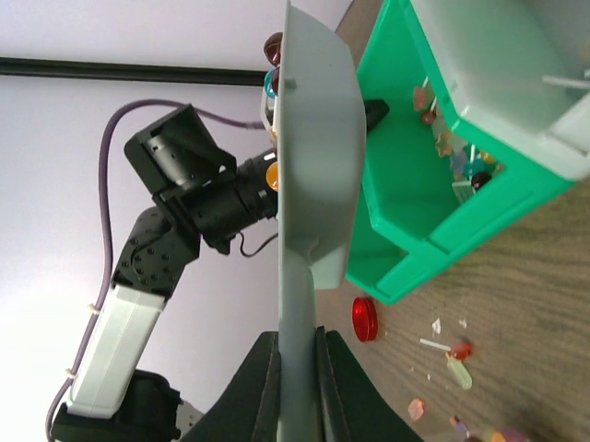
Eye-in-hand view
What is the depth value of the surface at (245,239) (millimetres)?
Approximately 866 mm.
From this vantage point, how far off is the surface at (202,63) (millimetres)?
Approximately 819 mm.
Can you see whether the surface at (265,172) or the surface at (79,31) is farther from the camera?
The surface at (79,31).
What's the distance from my viewpoint to the surface at (442,117) (millimetres)?
Approximately 316 mm.
Give the 3D distance separating the surface at (258,289) and the surface at (79,31). In millimetres, please.
Approximately 646 mm.
Depth check: is the surface at (167,27) in front of the surface at (258,289) from the camera's point of view? Answer yes or no.
Yes.
